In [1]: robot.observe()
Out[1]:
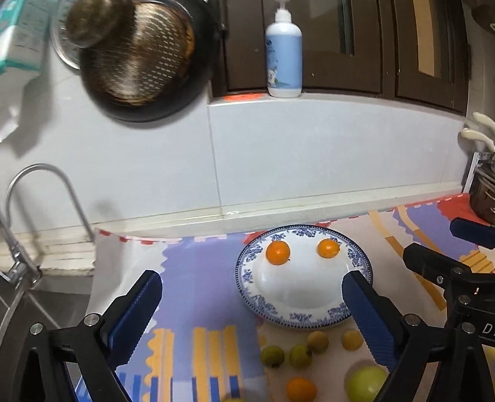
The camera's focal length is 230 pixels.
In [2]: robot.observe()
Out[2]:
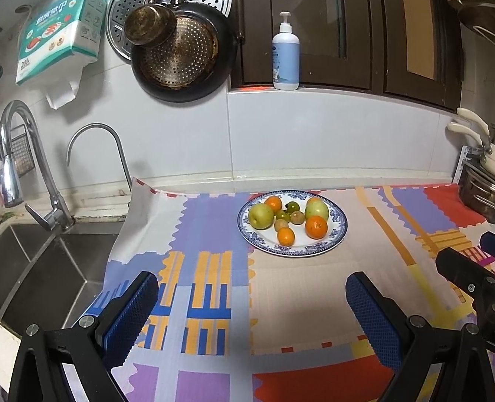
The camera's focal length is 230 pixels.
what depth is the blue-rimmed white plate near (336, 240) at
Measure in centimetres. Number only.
37.8

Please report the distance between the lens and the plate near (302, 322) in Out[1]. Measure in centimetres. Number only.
25.6

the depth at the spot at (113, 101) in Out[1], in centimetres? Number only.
26.7

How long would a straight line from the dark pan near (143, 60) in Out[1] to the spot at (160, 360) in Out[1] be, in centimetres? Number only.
39.2

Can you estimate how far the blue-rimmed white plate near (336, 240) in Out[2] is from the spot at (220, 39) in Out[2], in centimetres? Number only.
43.1

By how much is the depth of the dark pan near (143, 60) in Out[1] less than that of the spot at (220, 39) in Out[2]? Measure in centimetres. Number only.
11.0

